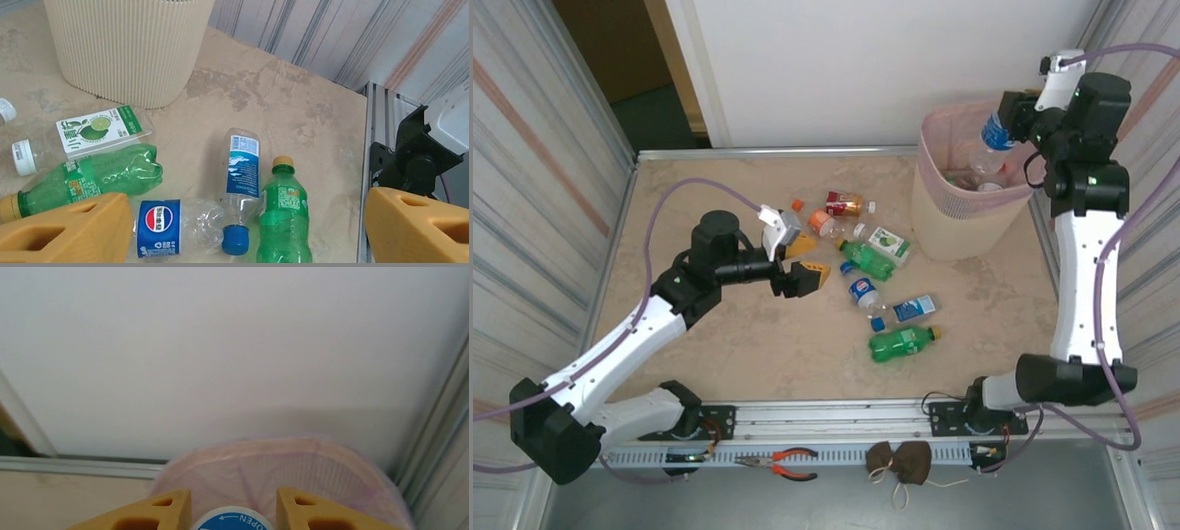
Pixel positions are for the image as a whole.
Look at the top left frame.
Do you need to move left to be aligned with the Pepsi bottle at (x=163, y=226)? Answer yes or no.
Yes.

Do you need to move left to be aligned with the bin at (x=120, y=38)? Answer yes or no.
Yes.

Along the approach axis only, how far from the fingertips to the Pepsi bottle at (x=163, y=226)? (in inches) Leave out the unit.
5.7

